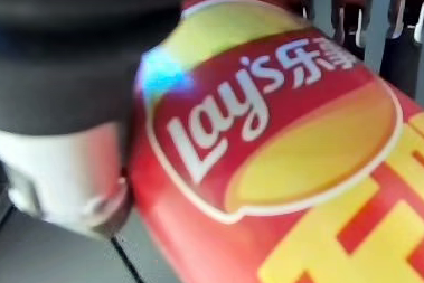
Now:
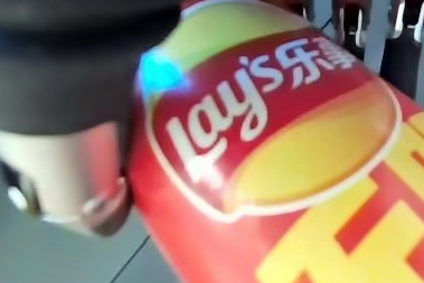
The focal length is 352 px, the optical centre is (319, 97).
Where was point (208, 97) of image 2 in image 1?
moved
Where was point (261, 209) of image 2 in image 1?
moved
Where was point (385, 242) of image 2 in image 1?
moved
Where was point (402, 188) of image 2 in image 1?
moved
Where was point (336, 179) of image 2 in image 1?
moved
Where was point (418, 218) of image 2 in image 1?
moved
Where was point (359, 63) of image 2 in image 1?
on the gripper
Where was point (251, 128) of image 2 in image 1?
moved
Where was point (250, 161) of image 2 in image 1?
moved
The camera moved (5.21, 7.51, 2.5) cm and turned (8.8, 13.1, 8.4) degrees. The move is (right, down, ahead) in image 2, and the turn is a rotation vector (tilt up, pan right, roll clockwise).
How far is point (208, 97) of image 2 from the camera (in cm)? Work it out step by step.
In image 1: it moved, so can't triangulate
Depth ≈ 7.5 cm
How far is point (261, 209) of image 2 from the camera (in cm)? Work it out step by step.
In image 1: it moved, so can't triangulate
Depth ≈ 6.5 cm
